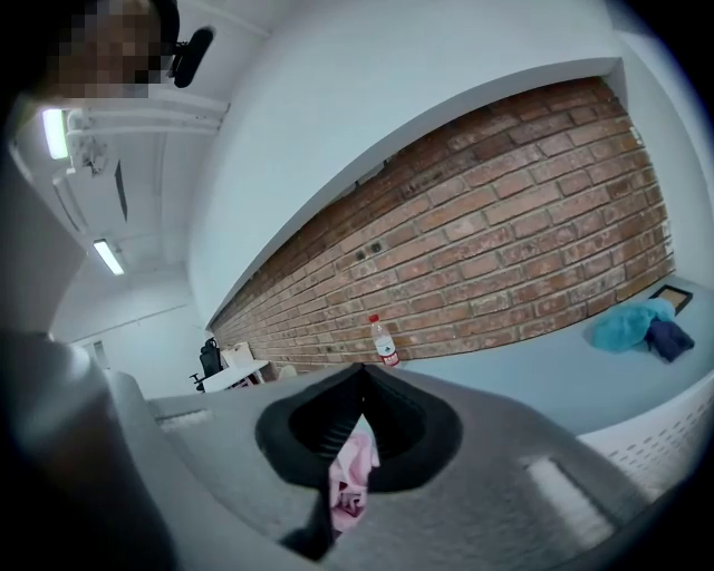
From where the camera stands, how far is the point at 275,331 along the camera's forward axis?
3.651ft

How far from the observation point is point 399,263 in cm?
54.4

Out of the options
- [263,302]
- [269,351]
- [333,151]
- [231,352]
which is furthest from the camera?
[231,352]

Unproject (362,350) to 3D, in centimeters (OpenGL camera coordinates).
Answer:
(1.0, -30.8, -71.4)

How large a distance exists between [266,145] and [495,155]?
2.869ft

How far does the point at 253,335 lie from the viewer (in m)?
1.39

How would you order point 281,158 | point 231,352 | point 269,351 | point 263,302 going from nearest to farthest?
point 281,158
point 263,302
point 269,351
point 231,352

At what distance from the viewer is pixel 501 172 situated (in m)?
0.33

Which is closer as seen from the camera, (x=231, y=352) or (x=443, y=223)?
(x=443, y=223)

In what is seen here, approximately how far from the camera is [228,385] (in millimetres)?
1066

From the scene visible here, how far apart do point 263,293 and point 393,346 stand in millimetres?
951

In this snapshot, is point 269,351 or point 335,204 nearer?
point 335,204

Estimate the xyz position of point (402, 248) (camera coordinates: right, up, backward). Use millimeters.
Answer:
(136, 107, -527)

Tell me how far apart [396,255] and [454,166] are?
0.32 metres

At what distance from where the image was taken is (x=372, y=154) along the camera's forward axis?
395 mm

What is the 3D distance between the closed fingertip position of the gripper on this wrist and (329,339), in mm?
756

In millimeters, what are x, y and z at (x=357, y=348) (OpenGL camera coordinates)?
(-10, -302, -725)

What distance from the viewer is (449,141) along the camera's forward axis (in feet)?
1.21

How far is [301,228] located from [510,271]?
80.8cm

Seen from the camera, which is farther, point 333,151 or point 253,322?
point 253,322

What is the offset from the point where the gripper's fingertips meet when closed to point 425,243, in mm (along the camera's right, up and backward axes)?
(206, 167, -379)

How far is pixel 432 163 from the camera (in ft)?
1.36

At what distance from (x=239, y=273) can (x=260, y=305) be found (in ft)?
0.99

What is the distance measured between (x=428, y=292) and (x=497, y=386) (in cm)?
32.5

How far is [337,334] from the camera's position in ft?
2.53

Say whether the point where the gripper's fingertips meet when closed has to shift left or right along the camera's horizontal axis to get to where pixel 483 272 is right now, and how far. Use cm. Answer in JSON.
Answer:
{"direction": "right", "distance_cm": 35.7}

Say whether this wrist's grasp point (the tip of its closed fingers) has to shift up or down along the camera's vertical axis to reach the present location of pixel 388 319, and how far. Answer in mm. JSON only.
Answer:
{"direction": "down", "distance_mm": 89}
